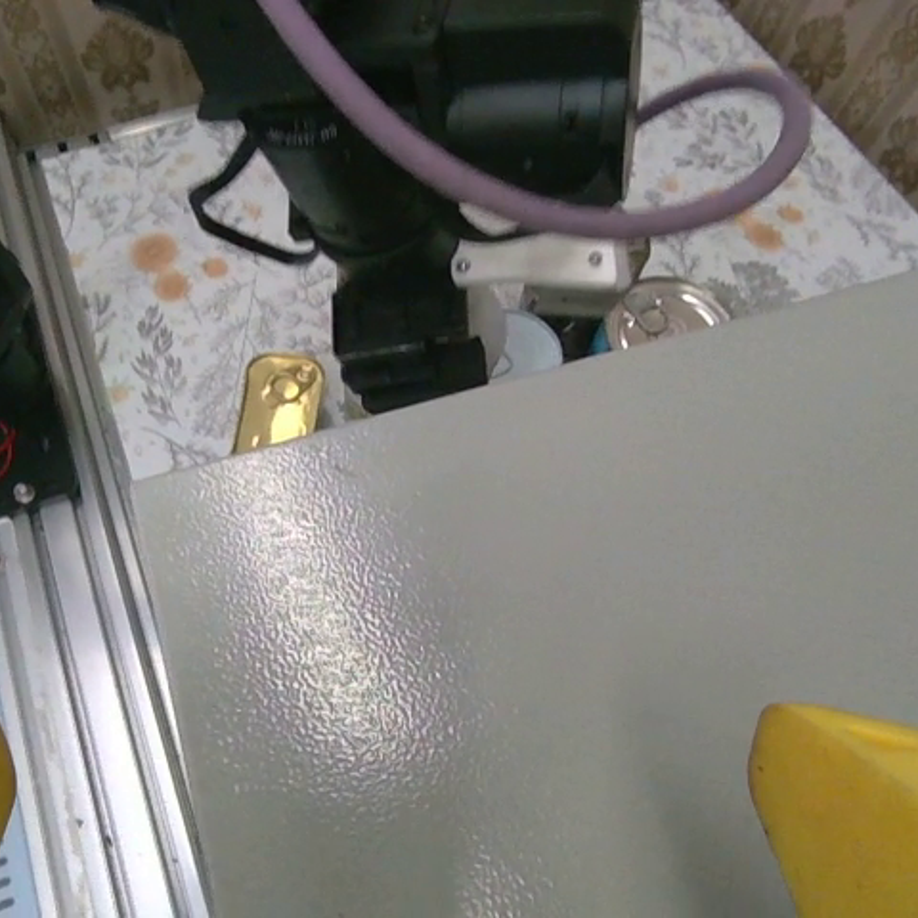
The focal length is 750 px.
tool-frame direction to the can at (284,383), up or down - down
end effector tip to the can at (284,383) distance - 43.1 centimeters
